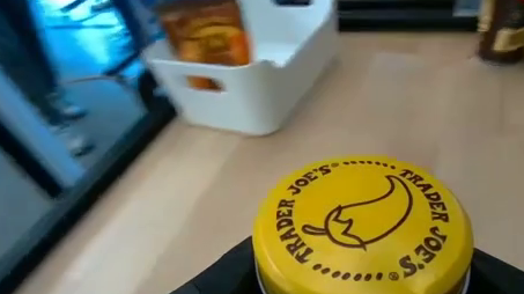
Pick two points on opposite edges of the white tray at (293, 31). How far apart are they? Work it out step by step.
True size: about 20.6 cm
Edges: (179, 111), (335, 4)
Apparent size = sqrt((335 - 179)^2 + (111 - 4)^2) = 189 px
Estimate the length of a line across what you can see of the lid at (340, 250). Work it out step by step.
True size: about 4.5 cm
Edges: (255, 250), (472, 250)
Apparent size = 472 - 255 = 217 px
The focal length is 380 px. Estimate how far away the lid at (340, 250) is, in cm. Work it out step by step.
Distance from the camera = focal length * true size / apparent size = 380 * 4.5 / 217 = 7.9 cm
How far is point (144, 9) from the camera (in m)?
2.424
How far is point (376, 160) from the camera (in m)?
0.096
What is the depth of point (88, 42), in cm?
303.3
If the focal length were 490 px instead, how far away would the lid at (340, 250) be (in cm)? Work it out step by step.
Distance from the camera = focal length * true size / apparent size = 490 * 4.5 / 217 = 10.2 cm
